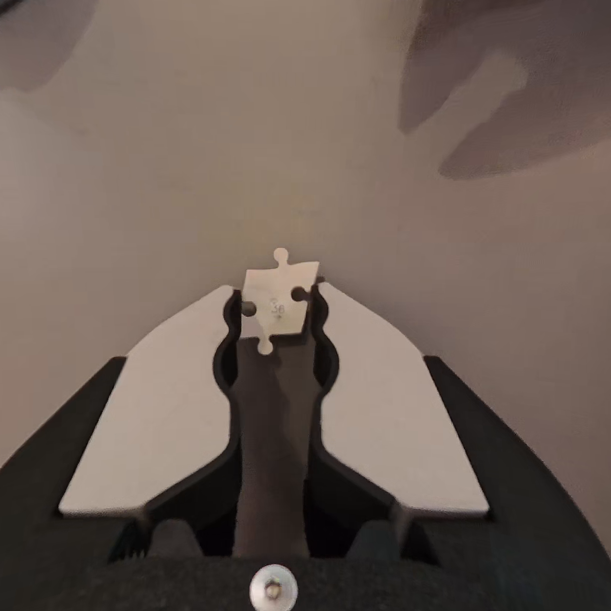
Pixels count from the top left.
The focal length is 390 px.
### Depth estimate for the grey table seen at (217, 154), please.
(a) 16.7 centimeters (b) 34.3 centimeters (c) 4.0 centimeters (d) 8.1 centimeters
(a)

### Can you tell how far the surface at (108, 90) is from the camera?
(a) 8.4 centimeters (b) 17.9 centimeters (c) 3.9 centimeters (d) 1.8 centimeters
(b)

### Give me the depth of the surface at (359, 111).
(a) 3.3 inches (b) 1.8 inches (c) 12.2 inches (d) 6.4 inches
(d)

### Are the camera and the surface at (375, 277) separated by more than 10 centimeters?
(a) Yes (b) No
(a)

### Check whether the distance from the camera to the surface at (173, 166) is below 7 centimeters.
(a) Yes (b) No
(b)

